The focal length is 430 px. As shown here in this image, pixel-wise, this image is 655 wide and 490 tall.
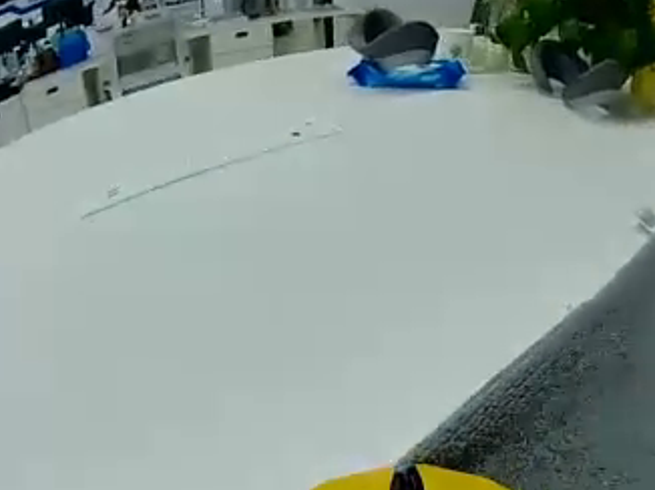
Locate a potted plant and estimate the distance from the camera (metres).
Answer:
(597, 1), 0.476 metres

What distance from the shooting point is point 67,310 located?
0.242 m

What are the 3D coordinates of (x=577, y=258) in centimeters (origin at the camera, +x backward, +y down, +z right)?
(-23.4, 0.7, 15.6)

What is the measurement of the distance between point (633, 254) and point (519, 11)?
54.4cm

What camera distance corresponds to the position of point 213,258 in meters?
0.271

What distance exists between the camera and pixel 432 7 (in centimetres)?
293.9

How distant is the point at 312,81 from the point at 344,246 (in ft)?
1.649

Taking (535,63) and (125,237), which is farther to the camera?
(535,63)

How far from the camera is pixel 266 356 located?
19.7 centimetres

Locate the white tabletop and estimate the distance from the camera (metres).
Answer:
(177, 308), 0.233 metres

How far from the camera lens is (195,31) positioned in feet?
8.168

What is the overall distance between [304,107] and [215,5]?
3.452 meters

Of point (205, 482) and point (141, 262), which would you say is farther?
point (141, 262)

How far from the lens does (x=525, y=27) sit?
1.899 ft

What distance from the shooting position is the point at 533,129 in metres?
0.440

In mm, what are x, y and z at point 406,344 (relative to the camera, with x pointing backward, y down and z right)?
(-193, 47, 36)

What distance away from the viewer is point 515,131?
0.433 m

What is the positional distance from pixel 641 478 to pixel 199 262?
0.265 metres

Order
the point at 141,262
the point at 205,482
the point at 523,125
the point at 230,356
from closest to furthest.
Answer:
the point at 205,482, the point at 230,356, the point at 141,262, the point at 523,125

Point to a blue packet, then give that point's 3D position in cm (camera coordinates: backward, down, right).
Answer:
(408, 75), at (-59.6, -25.7, 11.2)
